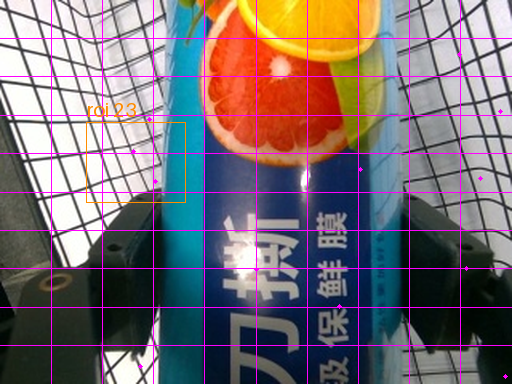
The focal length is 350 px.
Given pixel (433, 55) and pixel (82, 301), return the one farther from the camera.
pixel (433, 55)
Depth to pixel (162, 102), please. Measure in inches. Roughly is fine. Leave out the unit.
7
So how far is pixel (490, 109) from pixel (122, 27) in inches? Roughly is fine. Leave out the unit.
6
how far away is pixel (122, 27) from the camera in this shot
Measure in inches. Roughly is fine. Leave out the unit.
7
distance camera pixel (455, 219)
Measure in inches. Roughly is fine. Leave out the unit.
6
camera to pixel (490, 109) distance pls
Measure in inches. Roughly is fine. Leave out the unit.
5
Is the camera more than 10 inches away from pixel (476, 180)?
no
